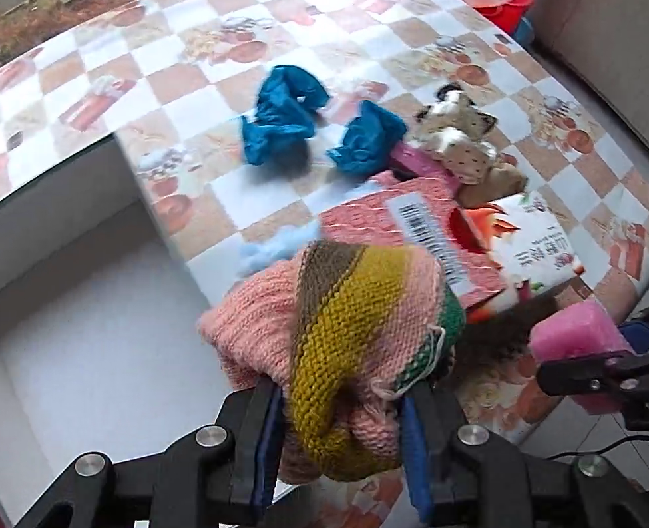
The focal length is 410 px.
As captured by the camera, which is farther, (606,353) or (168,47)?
(168,47)

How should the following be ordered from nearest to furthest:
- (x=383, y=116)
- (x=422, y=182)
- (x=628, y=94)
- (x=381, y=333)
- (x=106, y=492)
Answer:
(x=106, y=492), (x=381, y=333), (x=422, y=182), (x=383, y=116), (x=628, y=94)

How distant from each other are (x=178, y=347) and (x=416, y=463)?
277 mm

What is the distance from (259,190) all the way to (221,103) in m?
0.127

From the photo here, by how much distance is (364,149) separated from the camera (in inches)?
14.18

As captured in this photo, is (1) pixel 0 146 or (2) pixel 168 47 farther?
(2) pixel 168 47

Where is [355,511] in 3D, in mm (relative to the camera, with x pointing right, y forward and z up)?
(22, 275, -192)

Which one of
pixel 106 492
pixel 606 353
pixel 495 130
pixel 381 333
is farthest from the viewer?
pixel 495 130

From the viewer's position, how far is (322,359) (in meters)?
0.092

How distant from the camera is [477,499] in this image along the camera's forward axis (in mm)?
63

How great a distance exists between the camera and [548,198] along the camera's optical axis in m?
0.421

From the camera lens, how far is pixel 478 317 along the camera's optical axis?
0.942ft

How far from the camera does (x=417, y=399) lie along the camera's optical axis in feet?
0.304

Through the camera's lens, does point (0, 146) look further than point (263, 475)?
Yes

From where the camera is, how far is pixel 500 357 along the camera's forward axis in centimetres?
33.7

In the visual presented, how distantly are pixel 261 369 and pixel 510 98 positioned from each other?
529mm

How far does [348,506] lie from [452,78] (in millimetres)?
503

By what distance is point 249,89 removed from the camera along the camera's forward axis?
1.430ft

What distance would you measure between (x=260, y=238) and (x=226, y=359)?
10.23 inches

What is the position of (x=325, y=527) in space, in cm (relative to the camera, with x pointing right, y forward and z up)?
(-0.1, 26.9, -20.3)

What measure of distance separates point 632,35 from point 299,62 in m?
1.407

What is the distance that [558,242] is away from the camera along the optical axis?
319mm

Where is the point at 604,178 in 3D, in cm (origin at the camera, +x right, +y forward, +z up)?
(37.4, 44.7, 11.3)
